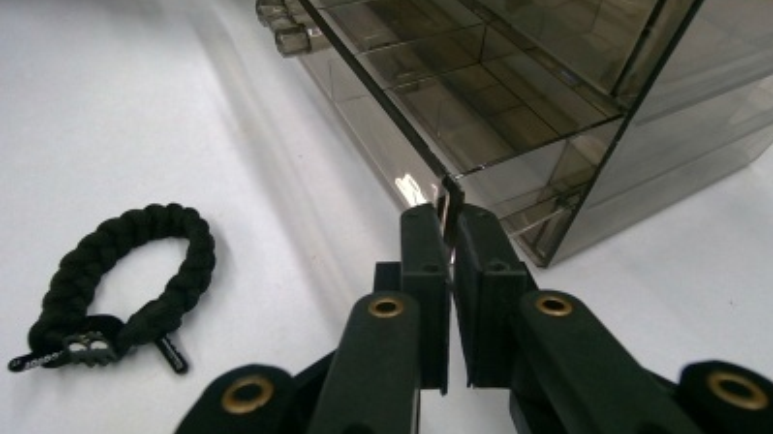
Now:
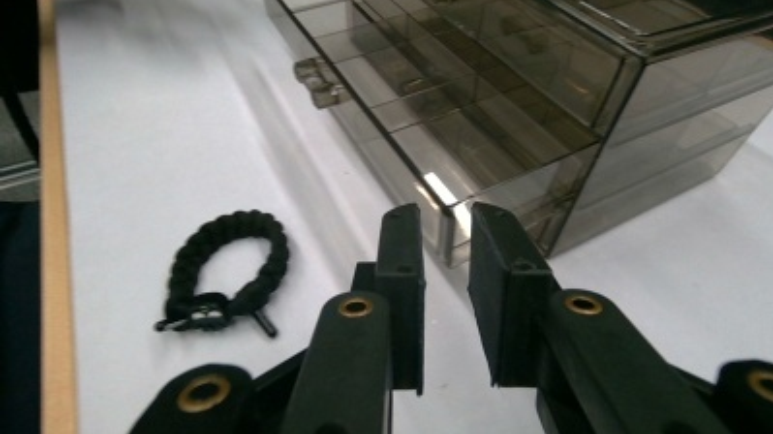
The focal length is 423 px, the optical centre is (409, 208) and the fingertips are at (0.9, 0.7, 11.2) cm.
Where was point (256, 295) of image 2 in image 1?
[159, 318]
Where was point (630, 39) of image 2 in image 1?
out of view
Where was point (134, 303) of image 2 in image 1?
[2, 326]
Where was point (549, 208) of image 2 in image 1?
[549, 204]
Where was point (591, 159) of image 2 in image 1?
[611, 141]
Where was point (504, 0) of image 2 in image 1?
out of view
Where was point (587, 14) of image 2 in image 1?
out of view
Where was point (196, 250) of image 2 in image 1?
[93, 255]
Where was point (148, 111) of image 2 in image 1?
[67, 77]
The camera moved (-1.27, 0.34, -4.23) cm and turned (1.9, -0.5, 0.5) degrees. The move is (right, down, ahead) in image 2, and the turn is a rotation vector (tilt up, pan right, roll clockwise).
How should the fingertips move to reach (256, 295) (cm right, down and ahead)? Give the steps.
Same point in image 1: (159, 318)
Lens distortion: small
Corrected for the turn = (159, 318) rotated by (-1.9, 0.5, -0.5) degrees = (163, 335)
Parallax in x = 163 − 256 = -93 px
Pixels from centre = 163 − 409 = -246 px
Depth = (focal length × move right − pixels from centre × move ahead) ÷ parallax = (423 × (-1.27) − (-246) × (-4.23)) ÷ (-93) = (-537.21 − 1040.58) ÷ (-93) = -1577.79 ÷ (-93) = 17.0 cm
Right of the camera = (x − centre x) × depth ÷ focal length = (256 − 409) × 17.0 ÷ 423 = -6.1 cm
Down from the camera = (y − centre y) × depth ÷ focal length = (295 − 208) × 17.0 ÷ 423 = 3.5 cm
Offset = (right, down, depth) − fingertips = (-6.1, 3.5, 17.0) − (0.9, 0.7, 11.2) = (-7.0, 2.8, 5.8) cm
Between the fingers? no
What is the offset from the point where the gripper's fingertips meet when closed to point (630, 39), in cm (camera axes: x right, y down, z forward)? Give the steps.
Same point in image 1: out of view, so can't triangulate
Depth by eye ≈ 12.8 cm
Right of the camera = (x − centre x) × depth ÷ focal length = (630 − 409) × 12.8 ÷ 423 = 6.7 cm
Down from the camera = (y − centre y) × depth ÷ focal length = (39 − 208) × 12.8 ÷ 423 = -5.1 cm
Offset = (right, down, depth) − fingertips = (6.7, -5.1, 12.8) − (0.9, 0.7, 11.2) = (5.8, -5.8, 1.6) cm
Between the fingers? no
